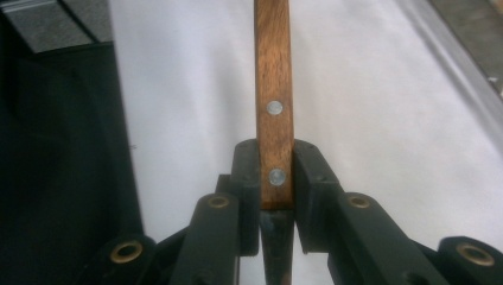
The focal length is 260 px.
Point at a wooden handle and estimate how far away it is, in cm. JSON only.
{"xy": [273, 61], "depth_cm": 8.9}
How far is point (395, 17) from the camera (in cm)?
20.2
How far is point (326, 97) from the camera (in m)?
0.174
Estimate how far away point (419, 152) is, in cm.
16.2
